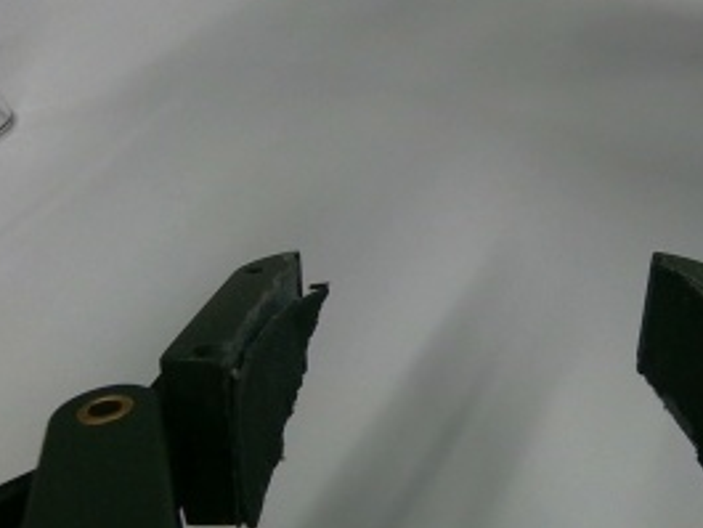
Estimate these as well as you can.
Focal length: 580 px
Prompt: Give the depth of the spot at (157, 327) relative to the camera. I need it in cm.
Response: 18.5 centimetres

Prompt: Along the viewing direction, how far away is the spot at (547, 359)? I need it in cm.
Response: 17.9 centimetres

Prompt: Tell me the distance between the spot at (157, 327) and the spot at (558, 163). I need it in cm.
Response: 15.7 centimetres

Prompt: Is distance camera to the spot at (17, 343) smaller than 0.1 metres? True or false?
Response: false

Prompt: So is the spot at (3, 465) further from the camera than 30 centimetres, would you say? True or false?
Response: false

